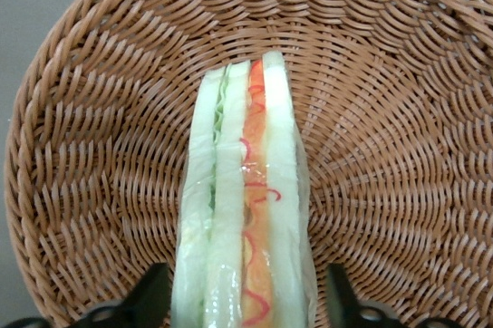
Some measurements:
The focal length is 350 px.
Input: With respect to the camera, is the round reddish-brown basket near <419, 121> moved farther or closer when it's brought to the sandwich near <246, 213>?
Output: closer
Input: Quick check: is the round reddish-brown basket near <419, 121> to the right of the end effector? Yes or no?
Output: Yes.
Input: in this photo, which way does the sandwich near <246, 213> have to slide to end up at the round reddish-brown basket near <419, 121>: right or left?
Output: right
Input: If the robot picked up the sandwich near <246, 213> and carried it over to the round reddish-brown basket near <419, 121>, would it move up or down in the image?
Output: up
